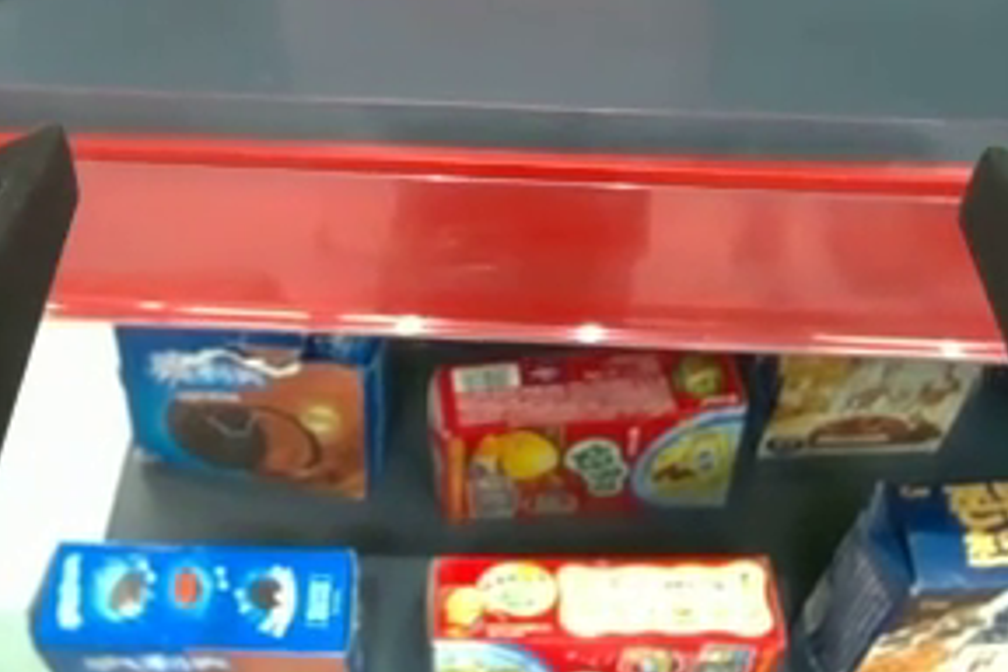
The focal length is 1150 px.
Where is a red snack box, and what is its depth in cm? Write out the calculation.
Location: (572, 635)
Edges: (435, 638), (782, 638)
Size in the image = 782 - 435 = 347 px
True size: about 14.5 cm
Distance from the camera = focal length * true size / size in the image = 1150 * 14.5 / 347 = 48.1 cm
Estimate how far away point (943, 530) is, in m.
0.433
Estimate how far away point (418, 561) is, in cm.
56.9
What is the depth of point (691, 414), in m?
0.533
